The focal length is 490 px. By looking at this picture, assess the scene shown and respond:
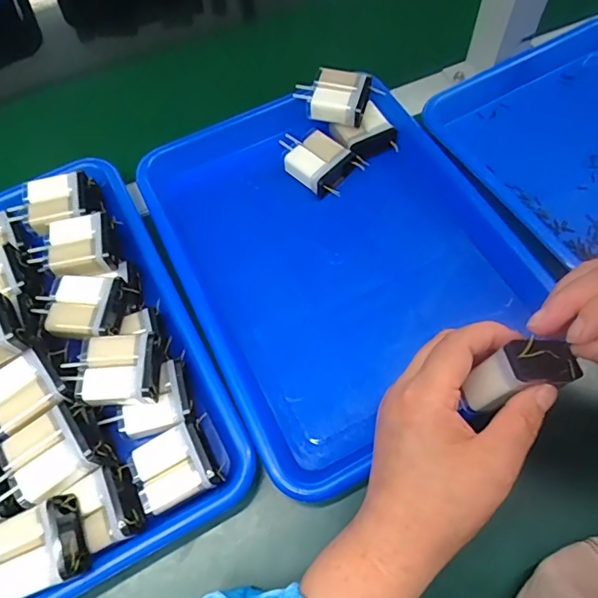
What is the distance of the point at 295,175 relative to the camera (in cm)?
44.6

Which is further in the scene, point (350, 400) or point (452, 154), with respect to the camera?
point (452, 154)

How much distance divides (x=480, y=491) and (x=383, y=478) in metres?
0.048

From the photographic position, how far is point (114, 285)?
36.9 centimetres

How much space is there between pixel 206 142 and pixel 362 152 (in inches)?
5.63

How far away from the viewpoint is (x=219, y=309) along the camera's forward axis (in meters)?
0.390

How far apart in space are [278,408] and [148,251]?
0.168 meters

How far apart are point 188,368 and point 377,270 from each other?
0.581 feet

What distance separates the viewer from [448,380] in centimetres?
25.1

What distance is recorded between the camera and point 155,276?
393 millimetres

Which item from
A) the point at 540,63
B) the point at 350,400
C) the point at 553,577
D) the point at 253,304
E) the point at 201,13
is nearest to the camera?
the point at 553,577

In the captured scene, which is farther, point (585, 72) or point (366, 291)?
point (585, 72)

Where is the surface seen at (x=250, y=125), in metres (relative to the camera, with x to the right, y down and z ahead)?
(-0.046, -0.162, 0.459)

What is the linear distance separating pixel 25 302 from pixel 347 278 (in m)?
0.251

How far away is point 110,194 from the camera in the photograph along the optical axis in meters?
0.438

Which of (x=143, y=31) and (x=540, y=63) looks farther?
(x=143, y=31)

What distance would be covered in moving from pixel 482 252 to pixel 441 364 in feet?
0.595

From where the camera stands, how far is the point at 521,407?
260 millimetres

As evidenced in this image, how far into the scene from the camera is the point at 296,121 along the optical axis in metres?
0.458

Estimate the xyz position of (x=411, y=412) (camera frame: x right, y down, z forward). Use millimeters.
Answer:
(57, 57, 246)

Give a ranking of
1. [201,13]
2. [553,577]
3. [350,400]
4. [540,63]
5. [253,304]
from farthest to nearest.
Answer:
[201,13] → [540,63] → [253,304] → [350,400] → [553,577]

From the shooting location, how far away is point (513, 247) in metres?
0.383

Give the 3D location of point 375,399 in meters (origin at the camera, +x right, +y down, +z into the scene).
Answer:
(0.057, 0.074, 0.362)
